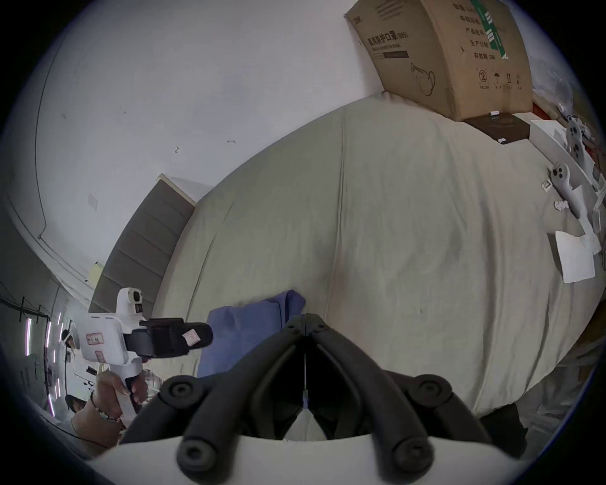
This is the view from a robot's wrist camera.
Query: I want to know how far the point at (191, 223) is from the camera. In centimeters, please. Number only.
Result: 99
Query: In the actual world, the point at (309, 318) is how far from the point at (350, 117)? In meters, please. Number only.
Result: 0.79
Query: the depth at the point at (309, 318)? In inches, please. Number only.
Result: 4
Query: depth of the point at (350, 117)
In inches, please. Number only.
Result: 24
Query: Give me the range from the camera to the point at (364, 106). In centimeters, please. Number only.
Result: 63
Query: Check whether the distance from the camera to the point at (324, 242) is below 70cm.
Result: yep
